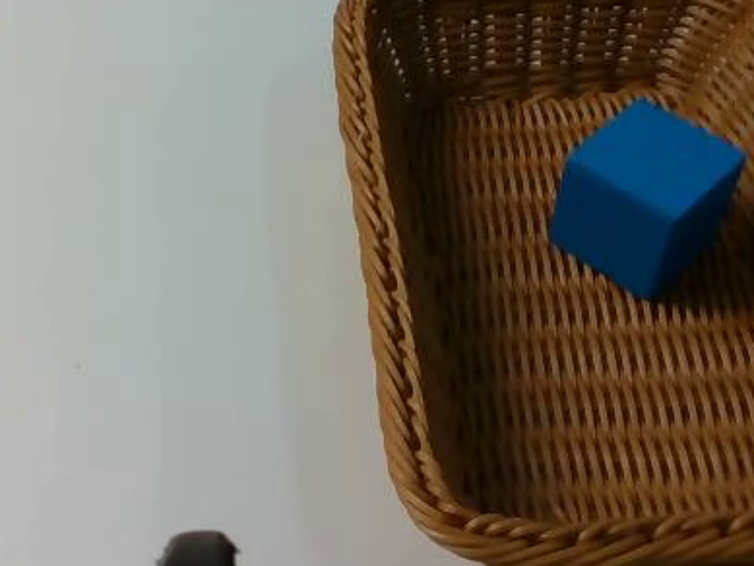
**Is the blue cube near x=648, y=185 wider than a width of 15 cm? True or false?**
False

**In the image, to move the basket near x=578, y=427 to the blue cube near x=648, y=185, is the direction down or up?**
up

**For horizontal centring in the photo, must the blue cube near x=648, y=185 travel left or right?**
left

